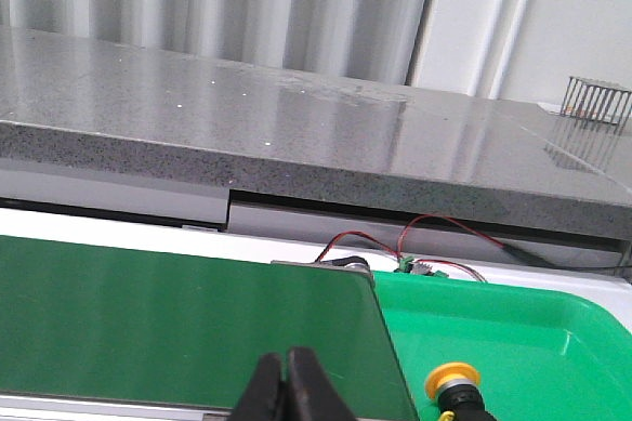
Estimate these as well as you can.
Q1. Relative to where the hand is now, is the green tray seen at 567,357 left or right? Reply in plain English.
A1. Relative to my fingers, the green tray seen at 567,357 is on my right.

Q2. What forward advance puts the fingertips level with the green tray seen at 567,357? Reply in plain English.
A2. In the gripper's forward direction, the gap from the tips to the green tray seen at 567,357 measures 11.8 inches.

